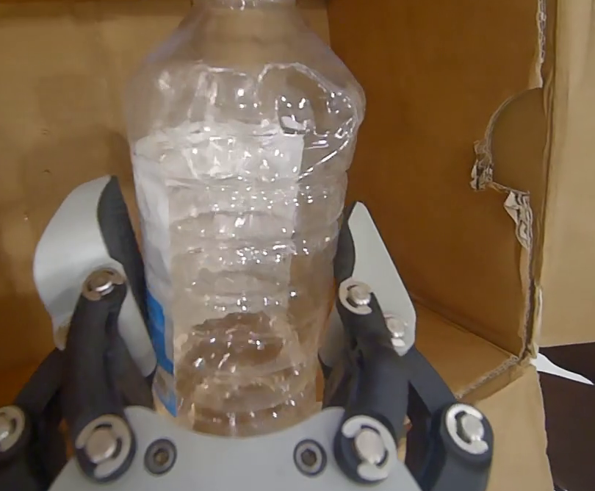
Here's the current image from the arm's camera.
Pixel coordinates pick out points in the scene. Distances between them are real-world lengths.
The point at (474,149) and the point at (54,364) sit about 0.21 m from each other.
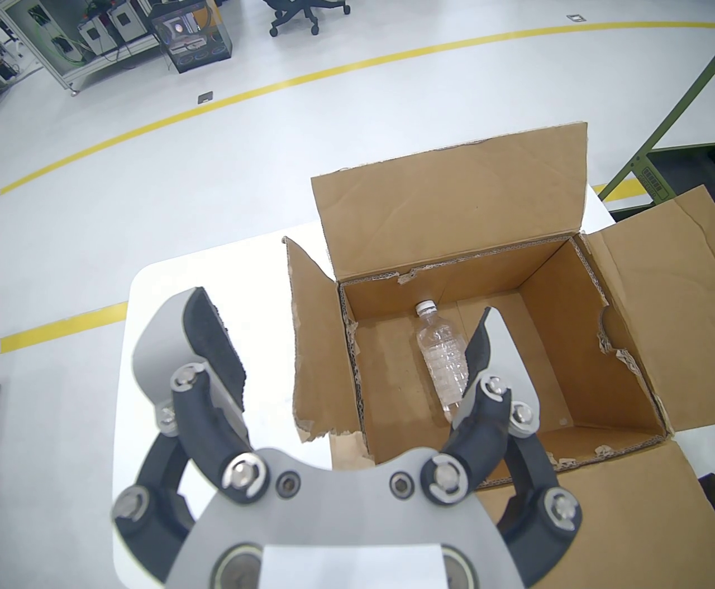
The point at (259,325) and the point at (442,471) sit about 0.47 m from each other.
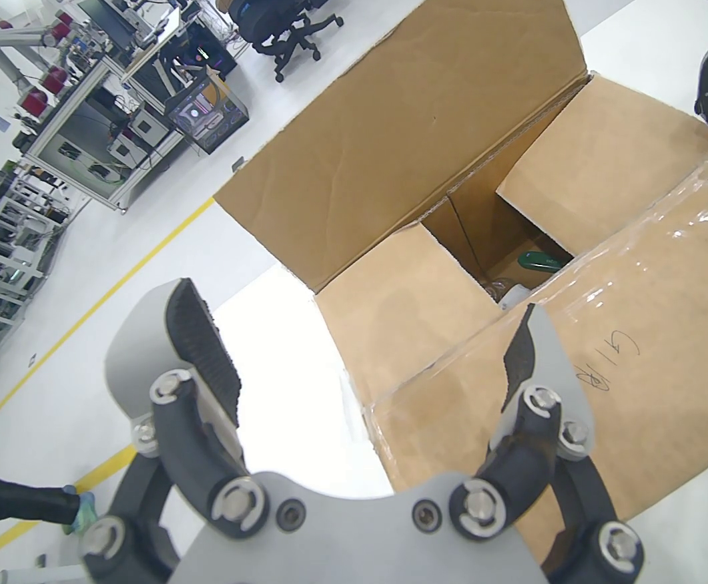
The point at (516,352) and the point at (143,130) sit about 3.58 m from each other.
